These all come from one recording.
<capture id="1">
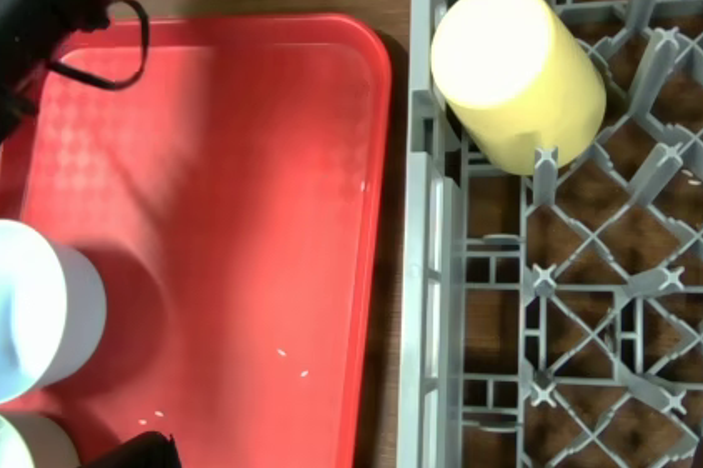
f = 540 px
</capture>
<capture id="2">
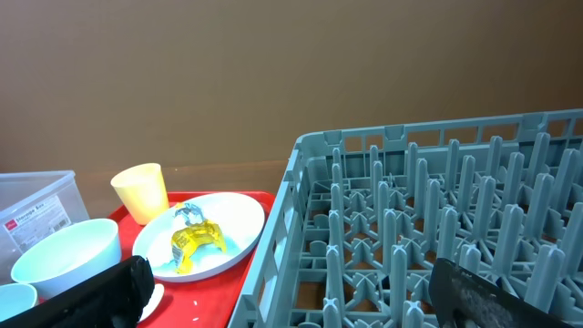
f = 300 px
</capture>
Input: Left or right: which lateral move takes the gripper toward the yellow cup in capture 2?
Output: Left
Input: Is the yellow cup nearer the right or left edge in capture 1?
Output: Right
